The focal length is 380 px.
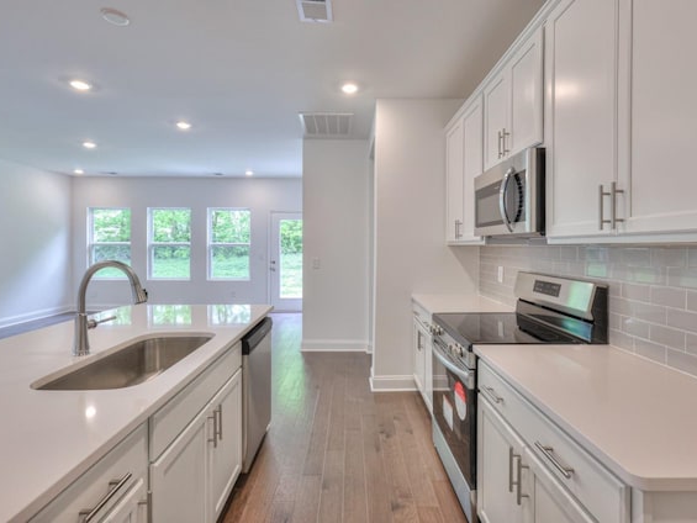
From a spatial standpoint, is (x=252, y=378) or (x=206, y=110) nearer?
(x=252, y=378)

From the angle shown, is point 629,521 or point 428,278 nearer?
point 629,521

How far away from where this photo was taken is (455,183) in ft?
9.93

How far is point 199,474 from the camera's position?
1.49 meters

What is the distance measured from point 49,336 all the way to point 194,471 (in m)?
0.97

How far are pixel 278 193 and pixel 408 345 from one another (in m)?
5.16

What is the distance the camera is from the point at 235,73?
3004mm

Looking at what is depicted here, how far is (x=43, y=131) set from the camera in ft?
15.2

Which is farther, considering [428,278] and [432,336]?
[428,278]

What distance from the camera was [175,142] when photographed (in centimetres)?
507

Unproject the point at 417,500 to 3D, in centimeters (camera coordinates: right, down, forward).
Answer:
(36, 123, 196)

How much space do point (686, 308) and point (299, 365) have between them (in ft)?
11.5

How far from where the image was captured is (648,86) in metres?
1.07

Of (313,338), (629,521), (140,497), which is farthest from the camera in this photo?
(313,338)

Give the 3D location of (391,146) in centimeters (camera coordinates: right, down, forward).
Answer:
(39, -102, 338)

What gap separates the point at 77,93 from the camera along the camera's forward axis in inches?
136

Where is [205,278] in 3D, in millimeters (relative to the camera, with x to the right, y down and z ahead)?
(-2808, 330, 7687)

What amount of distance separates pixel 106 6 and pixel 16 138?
392 centimetres

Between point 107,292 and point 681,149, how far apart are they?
8876mm

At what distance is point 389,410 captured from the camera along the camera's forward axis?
3039 mm

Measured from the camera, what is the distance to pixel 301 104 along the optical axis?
3.63 m

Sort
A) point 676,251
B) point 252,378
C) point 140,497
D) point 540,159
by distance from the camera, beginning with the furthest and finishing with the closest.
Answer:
1. point 252,378
2. point 540,159
3. point 676,251
4. point 140,497

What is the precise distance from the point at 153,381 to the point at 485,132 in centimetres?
221
